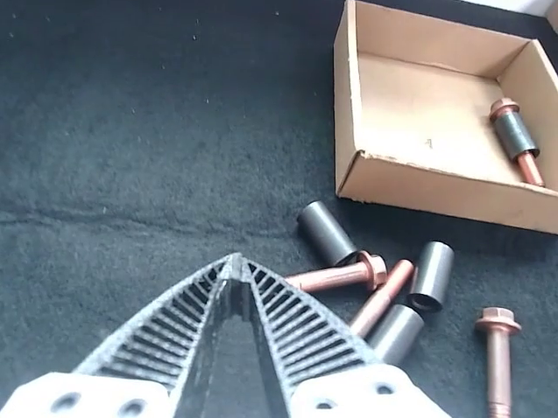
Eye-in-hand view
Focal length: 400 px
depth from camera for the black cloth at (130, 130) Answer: The depth is 9.4 inches.
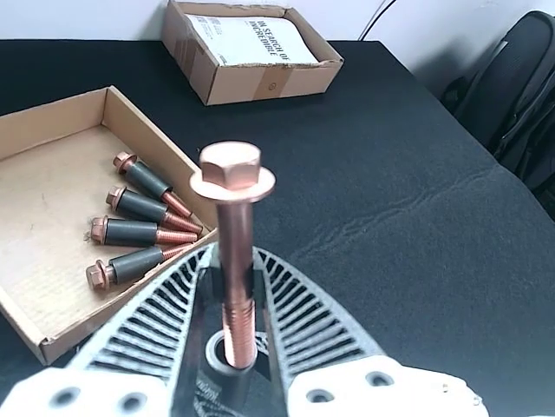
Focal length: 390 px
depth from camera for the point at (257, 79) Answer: The depth is 16.9 inches.
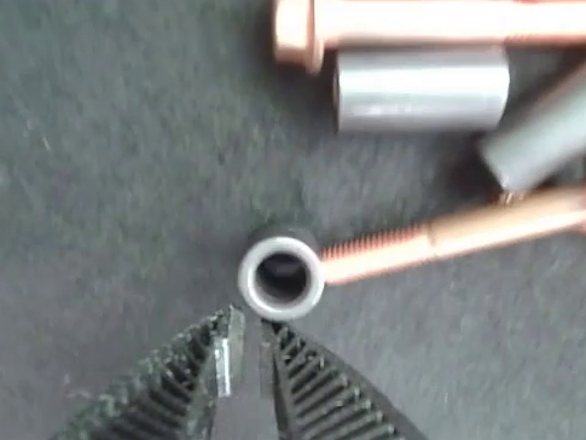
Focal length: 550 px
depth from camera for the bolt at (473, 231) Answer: The depth is 5.7 inches.
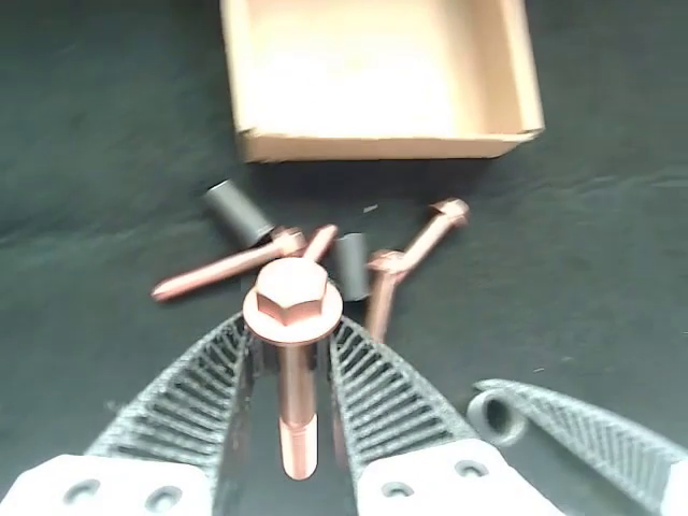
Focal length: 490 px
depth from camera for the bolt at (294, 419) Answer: The depth is 5.6 inches.
